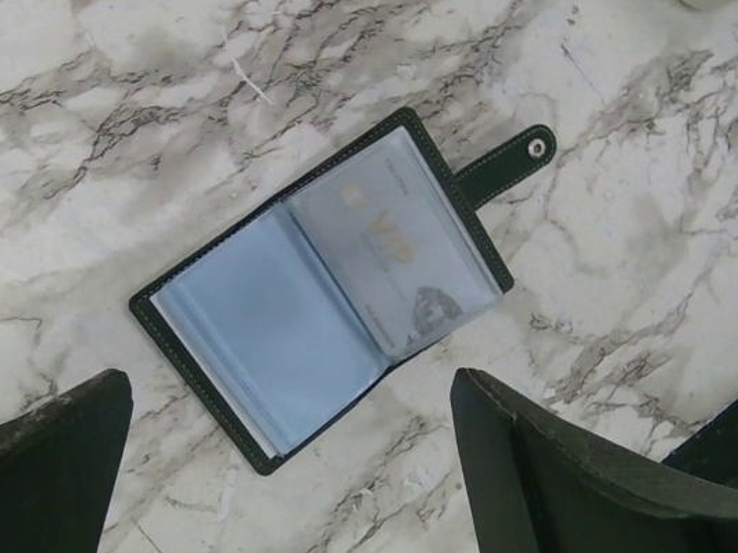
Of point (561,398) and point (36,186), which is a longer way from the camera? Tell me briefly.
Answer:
Of point (561,398) and point (36,186), the camera is farther from point (561,398).
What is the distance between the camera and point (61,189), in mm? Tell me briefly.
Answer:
Point (61,189) has a depth from the camera of 242 millimetres.
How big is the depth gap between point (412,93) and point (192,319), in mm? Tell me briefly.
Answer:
With point (192,319) set to zero depth, point (412,93) sits at 53 millimetres.
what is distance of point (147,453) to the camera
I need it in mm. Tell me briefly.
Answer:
Point (147,453) has a depth from the camera of 257 millimetres.
